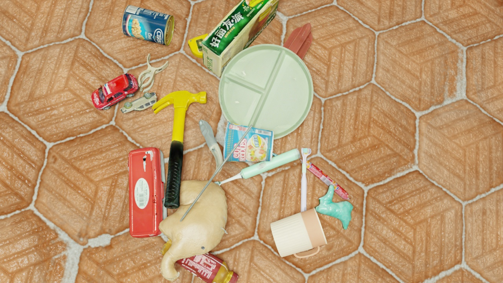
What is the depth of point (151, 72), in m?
0.874
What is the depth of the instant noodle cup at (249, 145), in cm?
83.4
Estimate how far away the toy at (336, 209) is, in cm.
85.7
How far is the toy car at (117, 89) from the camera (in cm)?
85.4
